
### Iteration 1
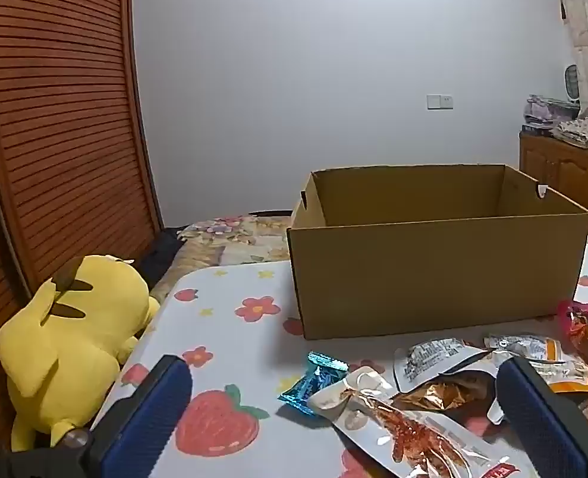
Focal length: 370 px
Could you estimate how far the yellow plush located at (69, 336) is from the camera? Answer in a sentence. I'd say 0.56m.

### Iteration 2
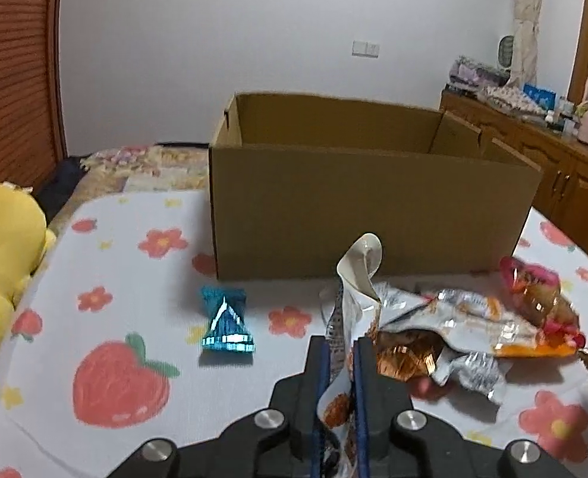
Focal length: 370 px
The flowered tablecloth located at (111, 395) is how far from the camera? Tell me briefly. Looks like 0.21m.
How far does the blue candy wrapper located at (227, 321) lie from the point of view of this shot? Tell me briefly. 0.26m.

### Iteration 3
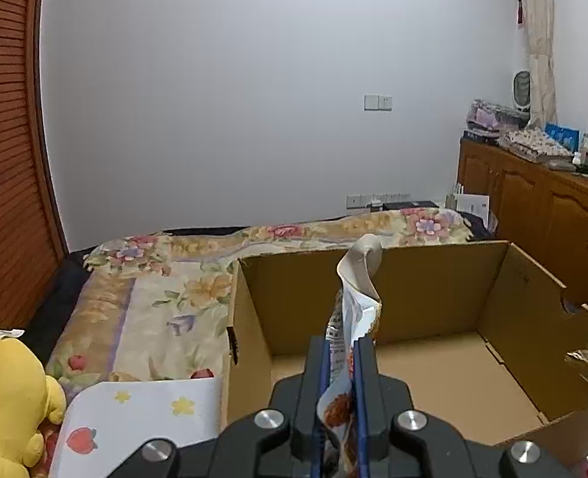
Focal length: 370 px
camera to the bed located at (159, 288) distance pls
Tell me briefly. Close to 1.01m.

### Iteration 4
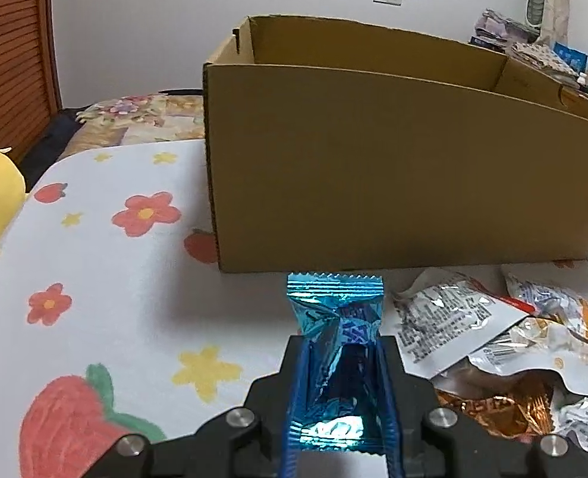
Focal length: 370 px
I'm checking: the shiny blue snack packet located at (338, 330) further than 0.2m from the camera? No.
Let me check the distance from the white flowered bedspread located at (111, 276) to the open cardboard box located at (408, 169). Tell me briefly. About 0.19m apart.
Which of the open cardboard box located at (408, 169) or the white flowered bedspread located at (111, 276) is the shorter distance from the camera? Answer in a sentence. It looks like the open cardboard box is nearer.
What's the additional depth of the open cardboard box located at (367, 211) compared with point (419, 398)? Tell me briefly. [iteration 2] Roughly 0.07m.
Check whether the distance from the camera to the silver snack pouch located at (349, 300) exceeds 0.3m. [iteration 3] No.

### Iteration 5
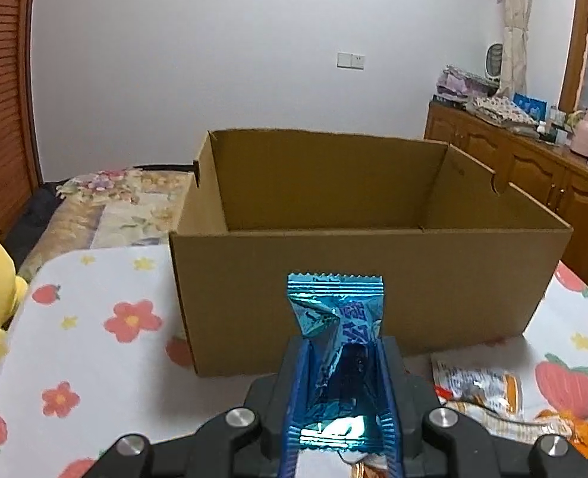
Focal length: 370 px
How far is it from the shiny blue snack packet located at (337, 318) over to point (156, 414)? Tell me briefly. About 0.18m apart.
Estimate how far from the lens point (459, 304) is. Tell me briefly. Roughly 0.25m.
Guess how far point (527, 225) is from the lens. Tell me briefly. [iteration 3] About 1.59m from the camera.
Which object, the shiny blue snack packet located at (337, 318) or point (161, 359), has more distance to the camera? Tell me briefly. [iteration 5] Point (161, 359).
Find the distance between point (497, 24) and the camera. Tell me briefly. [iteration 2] Depth: 1.93m.
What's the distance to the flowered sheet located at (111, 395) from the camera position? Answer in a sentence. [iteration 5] I'd estimate 0.23m.
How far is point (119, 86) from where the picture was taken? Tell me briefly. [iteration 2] Roughly 1.84m.
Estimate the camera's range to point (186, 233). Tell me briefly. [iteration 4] Around 0.25m.
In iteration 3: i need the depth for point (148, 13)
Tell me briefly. Estimated at 1.55m.
